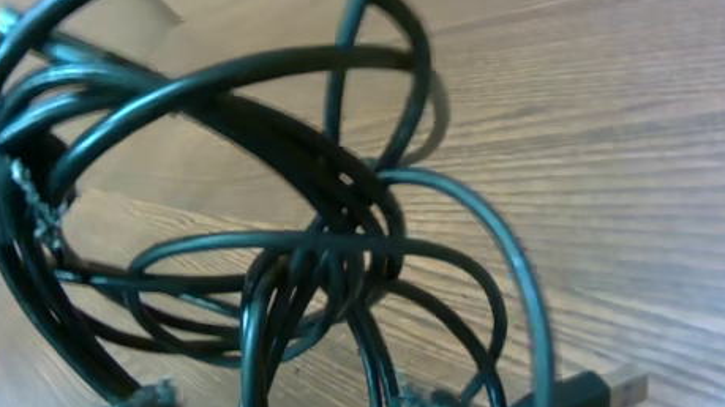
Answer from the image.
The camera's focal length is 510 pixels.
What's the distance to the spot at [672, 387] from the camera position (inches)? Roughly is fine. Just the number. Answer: 9
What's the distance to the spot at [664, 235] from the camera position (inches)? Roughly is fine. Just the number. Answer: 10
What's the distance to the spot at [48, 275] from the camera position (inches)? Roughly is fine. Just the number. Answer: 4
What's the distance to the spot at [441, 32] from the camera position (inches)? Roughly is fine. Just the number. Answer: 18
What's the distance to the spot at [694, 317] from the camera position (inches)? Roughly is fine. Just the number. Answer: 9
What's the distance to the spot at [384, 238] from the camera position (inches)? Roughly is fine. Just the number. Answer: 5
